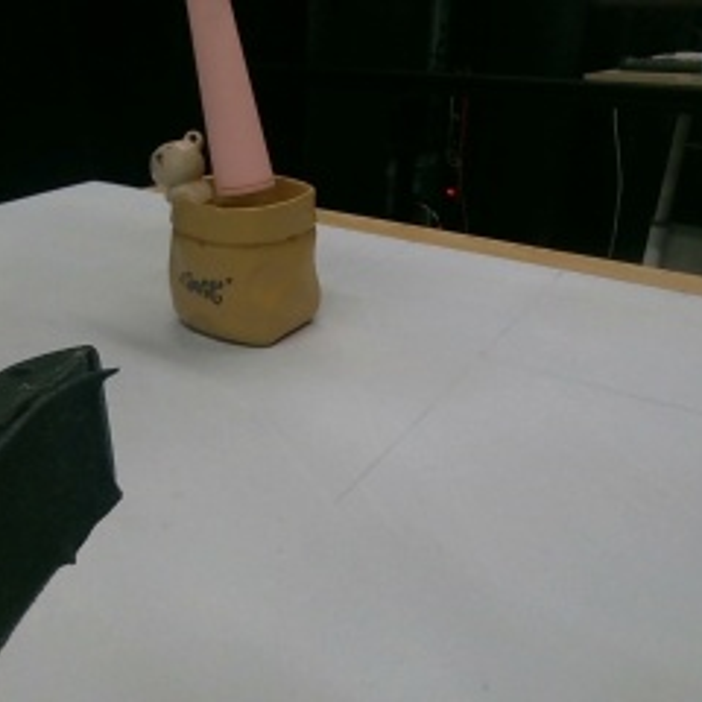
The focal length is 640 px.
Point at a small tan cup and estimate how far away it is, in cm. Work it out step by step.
Location: (247, 288)
Edges: (169, 268), (315, 259)
Size in pixels = √((315 − 169)² + (268 − 259)²) = 146 px
Physical size ≈ 7.9 cm
Depth = focal length × physical size / size in pixels = 640 × 7.9 / 146 = 34.6 cm
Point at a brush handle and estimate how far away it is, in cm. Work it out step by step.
Location: (229, 103)
Edges: (204, 99), (253, 92)
Size in pixels = √((253 − 204)² + (99 − 92)²) = 49 px
Physical size ≈ 2.5 cm
Depth = focal length × physical size / size in pixels = 640 × 2.5 / 49 = 32.7 cm
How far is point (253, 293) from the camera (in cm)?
32.7
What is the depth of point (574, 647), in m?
0.18
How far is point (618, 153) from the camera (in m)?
1.58
